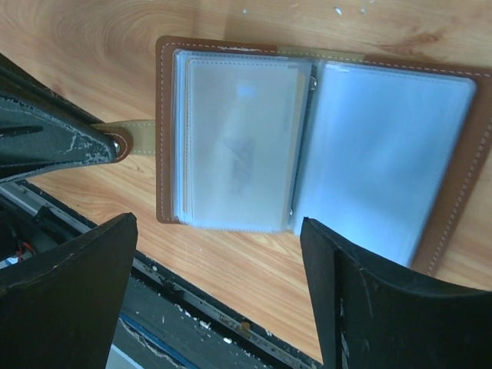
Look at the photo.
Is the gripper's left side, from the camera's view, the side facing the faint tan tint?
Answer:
yes
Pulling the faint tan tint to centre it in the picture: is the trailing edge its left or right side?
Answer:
left
